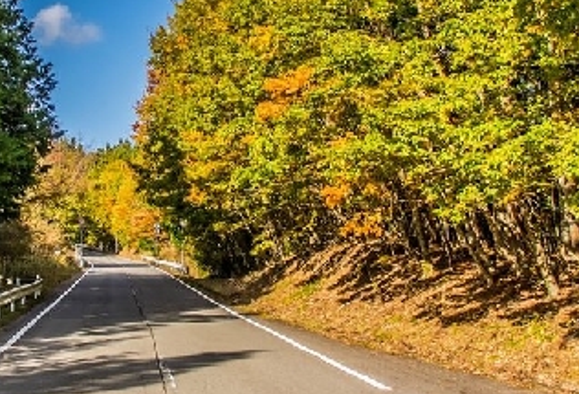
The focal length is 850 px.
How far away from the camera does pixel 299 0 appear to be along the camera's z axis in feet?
61.8

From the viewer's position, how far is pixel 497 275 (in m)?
20.6

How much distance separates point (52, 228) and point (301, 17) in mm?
34010

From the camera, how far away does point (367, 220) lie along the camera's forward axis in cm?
2180

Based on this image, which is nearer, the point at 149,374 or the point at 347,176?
the point at 149,374

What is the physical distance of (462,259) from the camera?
2436 centimetres

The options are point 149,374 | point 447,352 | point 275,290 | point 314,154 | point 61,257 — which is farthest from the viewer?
point 61,257

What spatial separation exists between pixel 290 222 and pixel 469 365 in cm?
2211

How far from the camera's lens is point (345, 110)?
18.6m

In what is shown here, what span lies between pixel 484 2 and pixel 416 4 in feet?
8.98

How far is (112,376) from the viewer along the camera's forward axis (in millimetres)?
12047

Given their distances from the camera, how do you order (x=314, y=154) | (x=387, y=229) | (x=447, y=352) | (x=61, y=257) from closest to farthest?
(x=447, y=352)
(x=314, y=154)
(x=387, y=229)
(x=61, y=257)

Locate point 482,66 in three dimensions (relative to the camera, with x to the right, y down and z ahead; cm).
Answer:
(272, -189, 1270)

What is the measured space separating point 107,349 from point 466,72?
309 inches

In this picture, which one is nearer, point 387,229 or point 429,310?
point 429,310

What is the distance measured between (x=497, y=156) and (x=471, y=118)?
1.74 meters

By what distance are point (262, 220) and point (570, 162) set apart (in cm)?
2494

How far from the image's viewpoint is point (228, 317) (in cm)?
2381

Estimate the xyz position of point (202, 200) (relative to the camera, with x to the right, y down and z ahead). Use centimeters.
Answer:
(-345, 14, 3331)

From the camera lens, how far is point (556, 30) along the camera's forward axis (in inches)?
435

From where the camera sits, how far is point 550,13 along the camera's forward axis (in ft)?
36.2

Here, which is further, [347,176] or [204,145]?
[204,145]

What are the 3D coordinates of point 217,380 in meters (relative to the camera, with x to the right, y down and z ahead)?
(-1.02, 2.49, 11.81)
